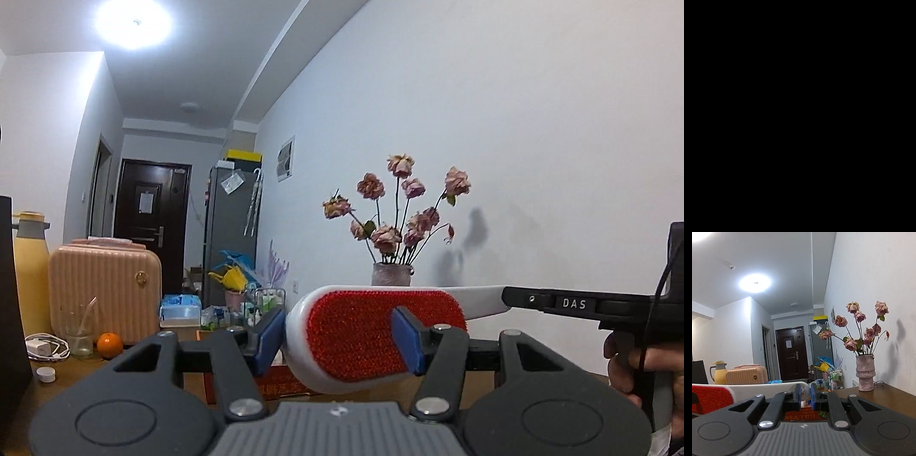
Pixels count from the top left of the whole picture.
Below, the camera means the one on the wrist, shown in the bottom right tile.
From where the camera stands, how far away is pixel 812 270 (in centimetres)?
216.8

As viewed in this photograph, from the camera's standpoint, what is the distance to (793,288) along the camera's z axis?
3.056 m

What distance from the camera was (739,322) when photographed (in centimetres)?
298.3

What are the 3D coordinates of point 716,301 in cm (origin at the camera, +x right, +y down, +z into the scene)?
(-233.9, -120.5, 274.3)

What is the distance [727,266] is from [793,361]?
407.5cm

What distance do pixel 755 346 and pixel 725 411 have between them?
330.1 centimetres

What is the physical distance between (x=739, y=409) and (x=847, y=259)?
1.595 meters

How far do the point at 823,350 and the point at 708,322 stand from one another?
11.510ft

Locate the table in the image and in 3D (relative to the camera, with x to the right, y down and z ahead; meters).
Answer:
(899,397), at (0.499, 0.265, 0.487)

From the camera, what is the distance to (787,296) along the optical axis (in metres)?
3.457

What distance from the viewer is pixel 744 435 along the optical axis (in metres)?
0.040

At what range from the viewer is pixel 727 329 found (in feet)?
9.781

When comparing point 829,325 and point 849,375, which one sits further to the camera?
point 829,325

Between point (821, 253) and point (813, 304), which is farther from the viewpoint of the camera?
point (813, 304)

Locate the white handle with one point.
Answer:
[769,388]

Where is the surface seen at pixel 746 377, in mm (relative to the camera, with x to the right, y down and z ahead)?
(-380, 212, 768)

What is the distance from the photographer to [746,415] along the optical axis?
2.26 inches

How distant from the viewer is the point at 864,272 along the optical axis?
865 mm

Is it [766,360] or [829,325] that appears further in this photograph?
[766,360]
